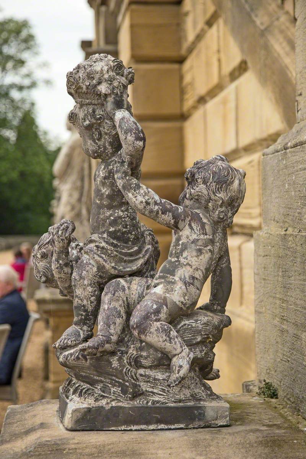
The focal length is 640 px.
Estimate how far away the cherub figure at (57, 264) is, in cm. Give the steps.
Endpoints: (72, 221), (59, 293)
Real size ≈ 27.5 cm
Size in pixels = sqrt((72 - 59)^2 + (293 - 221)^2) = 73 px
Distance from the camera = focal length * real size / size in pixels = 640 * 27.5 / 73 = 241.1 cm
